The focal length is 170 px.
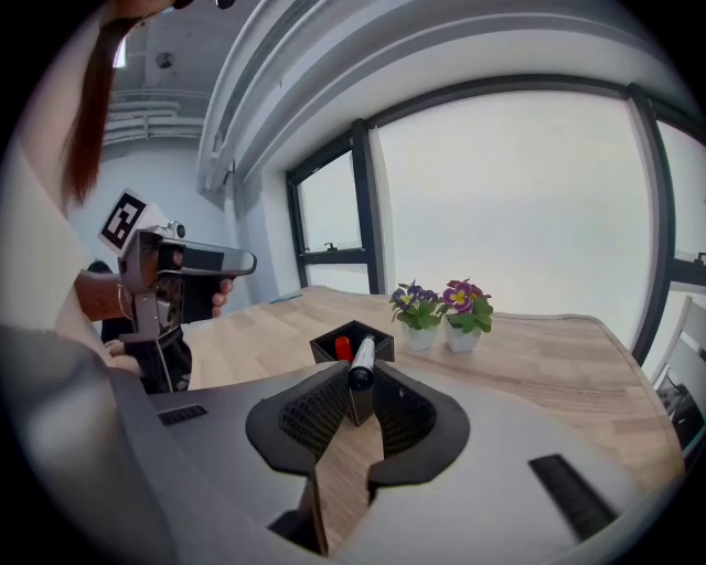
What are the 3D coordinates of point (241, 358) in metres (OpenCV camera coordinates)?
(-0.320, 0.205, 0.366)

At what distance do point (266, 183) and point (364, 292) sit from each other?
133.5cm

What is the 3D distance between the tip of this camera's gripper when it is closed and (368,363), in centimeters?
1.3

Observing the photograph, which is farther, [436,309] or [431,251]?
[431,251]

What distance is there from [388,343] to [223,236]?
2.264 meters

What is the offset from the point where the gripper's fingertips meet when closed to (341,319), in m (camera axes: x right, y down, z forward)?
(-0.057, 0.076, 0.445)

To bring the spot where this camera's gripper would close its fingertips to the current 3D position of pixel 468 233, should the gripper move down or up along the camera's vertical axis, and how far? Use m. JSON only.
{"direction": "up", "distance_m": 0.294}

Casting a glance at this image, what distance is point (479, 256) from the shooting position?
723 millimetres

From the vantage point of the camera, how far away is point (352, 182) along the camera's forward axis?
3.446 feet

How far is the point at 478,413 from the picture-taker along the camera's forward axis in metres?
0.048

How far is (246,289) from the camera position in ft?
6.077

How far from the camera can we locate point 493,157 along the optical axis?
54.3 centimetres

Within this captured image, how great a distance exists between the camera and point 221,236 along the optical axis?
5.228ft

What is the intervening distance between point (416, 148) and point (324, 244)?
992 mm

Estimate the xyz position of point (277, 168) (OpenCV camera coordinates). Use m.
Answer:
(-0.777, -1.062, 1.287)

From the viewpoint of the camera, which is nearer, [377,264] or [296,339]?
[296,339]

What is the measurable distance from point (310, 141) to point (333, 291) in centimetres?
111.6

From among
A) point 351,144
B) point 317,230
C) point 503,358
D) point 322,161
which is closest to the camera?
point 503,358

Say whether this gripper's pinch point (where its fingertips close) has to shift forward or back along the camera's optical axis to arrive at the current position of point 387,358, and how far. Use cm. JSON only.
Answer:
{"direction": "forward", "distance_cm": 10.7}

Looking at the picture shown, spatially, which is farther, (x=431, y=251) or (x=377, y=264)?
(x=377, y=264)

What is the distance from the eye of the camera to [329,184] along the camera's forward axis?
118.9 centimetres

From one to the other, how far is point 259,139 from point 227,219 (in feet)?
3.127

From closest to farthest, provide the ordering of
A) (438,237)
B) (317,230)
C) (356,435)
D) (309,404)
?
(309,404), (356,435), (438,237), (317,230)

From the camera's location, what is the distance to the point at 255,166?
4.332 ft

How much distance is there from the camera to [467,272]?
0.781 m

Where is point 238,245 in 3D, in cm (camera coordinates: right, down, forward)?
(-147.4, -43.7, 173.2)

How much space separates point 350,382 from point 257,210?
6.044 feet
